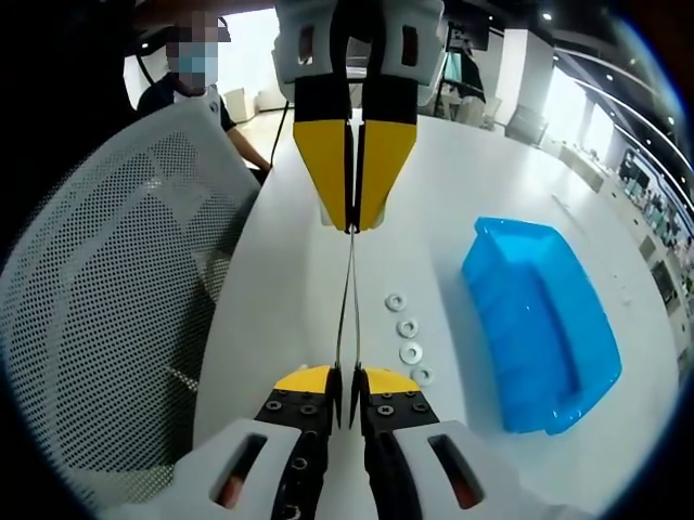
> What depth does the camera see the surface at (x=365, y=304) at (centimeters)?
16.8 cm
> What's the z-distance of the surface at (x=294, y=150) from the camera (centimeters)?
35.9 cm
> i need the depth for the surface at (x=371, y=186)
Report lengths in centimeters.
8.5 cm
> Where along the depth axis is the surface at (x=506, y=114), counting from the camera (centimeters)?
221.6 cm
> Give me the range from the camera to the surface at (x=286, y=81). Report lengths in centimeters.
7.0 cm
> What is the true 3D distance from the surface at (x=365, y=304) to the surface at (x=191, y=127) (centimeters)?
25.2 cm
